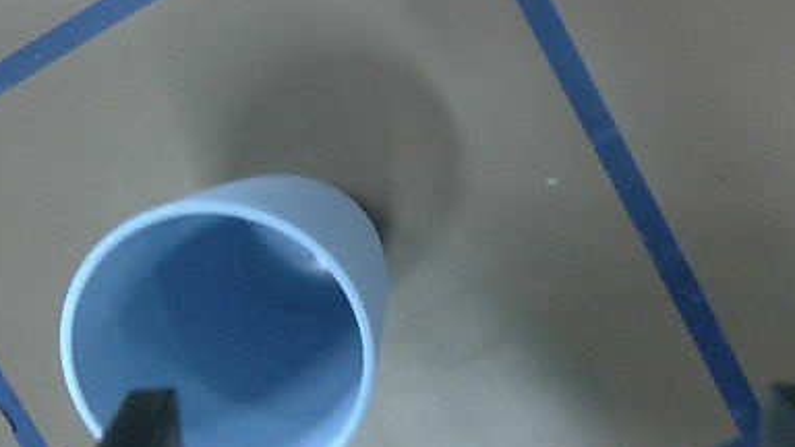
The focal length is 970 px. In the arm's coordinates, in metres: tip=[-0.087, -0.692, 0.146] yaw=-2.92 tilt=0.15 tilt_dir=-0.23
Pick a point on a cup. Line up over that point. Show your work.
Cup: at (239, 296)
Going straight down, the gripper lands at: (512, 226)
Offset right in the picture ≈ -0.089 m
Offset up in the picture ≈ -0.023 m
Picture right, in the arm's axes = (cos(yaw), sin(yaw)) = (cos(-2.92), sin(-2.92)) = (-0.976, -0.220)
Picture up, in the arm's axes = (-sin(yaw), cos(yaw)) = (0.220, -0.976)
Move = offset right × picture right + offset up × picture up = -0.089 × (-0.976, -0.220) + (-0.023) × (0.220, -0.976) = (0.082, 0.042) m
Target = tip + move = (-0.087, -0.692) + (0.082, 0.042) = (-0.005, -0.650) m
Length of the move = √(0.082² + 0.042²) = 0.092 m
Lined up already (within 0.02 m)? 0.092 ≥ 0.02, so no
